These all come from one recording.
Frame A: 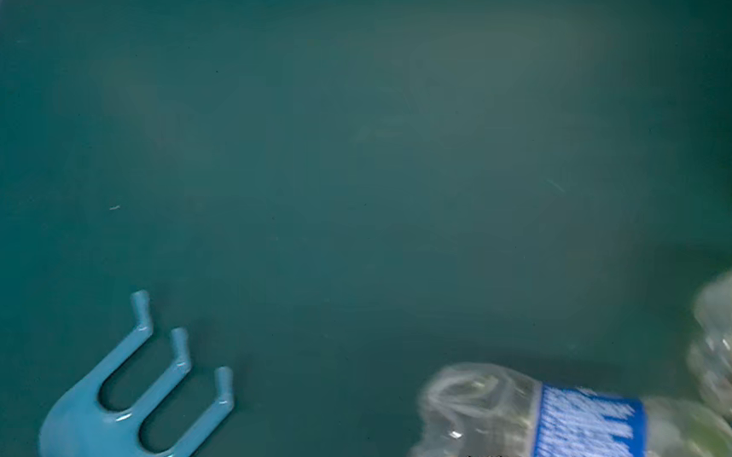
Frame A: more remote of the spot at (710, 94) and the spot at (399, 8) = The spot at (399, 8).
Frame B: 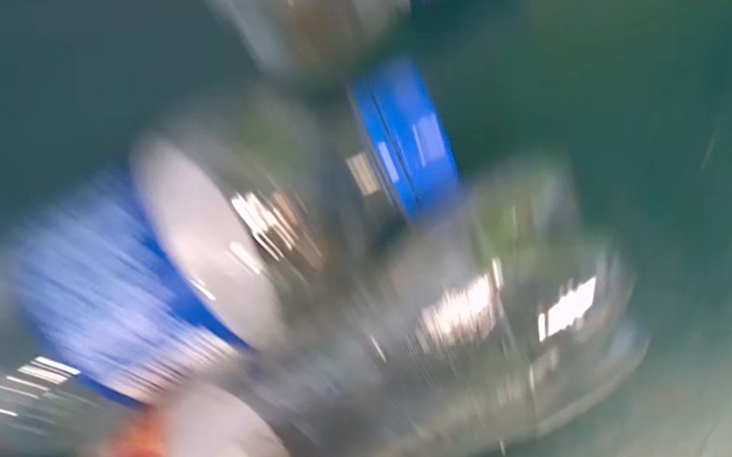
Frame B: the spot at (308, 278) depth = 0.154 meters.
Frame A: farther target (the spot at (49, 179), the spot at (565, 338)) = The spot at (49, 179).
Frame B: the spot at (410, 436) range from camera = 0.137 meters.
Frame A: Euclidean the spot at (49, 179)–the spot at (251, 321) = 0.161 meters.
